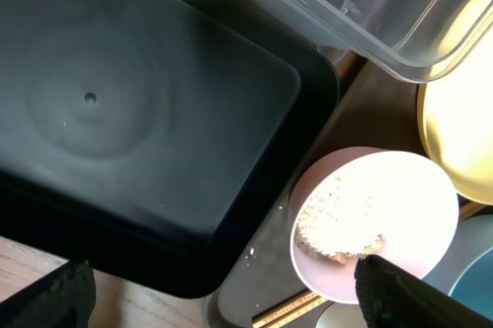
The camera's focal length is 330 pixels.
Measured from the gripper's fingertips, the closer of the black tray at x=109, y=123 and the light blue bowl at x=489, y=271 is the black tray.
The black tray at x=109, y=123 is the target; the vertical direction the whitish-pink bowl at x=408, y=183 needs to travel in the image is up.
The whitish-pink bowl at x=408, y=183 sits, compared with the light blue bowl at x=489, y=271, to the left in the photo.
